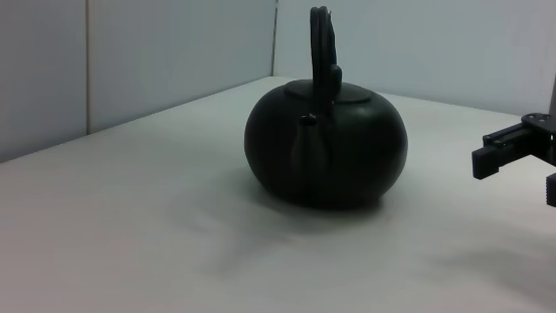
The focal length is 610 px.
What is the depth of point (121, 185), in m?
0.51
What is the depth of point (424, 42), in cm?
85.4
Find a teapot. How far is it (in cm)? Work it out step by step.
Position in the image: (329, 140)
Edge pixels: (276, 87), (405, 163)
Size in pixels = sqrt((405 - 276)^2 + (163 - 87)^2) = 150 px
Actual size: about 11.8 cm
Distance from the camera = focal length * actual size / size in pixels = 610 * 11.8 / 150 = 48.0 cm
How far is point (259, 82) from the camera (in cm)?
93.3
